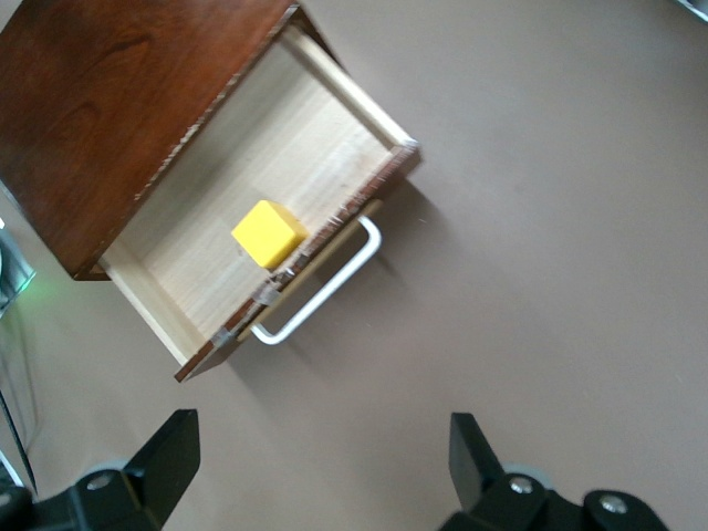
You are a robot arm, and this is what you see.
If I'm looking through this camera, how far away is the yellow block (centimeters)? about 41.9 cm
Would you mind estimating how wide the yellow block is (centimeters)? about 5.8 cm
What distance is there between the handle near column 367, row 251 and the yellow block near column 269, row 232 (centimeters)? about 9.8 cm
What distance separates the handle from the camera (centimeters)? about 41.6 cm
